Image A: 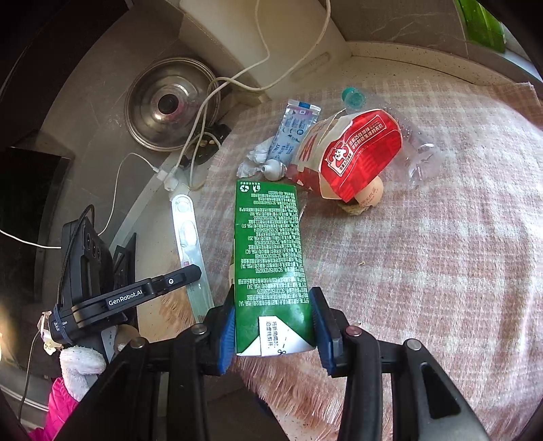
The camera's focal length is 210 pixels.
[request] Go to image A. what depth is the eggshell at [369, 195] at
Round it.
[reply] Roughly 18 centimetres from the viewpoint.
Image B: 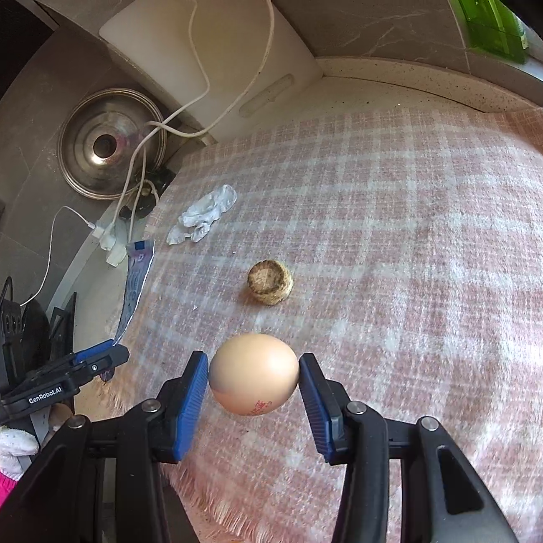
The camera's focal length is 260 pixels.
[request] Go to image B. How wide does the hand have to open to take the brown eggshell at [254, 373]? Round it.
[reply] About 4 centimetres, judging by the image.
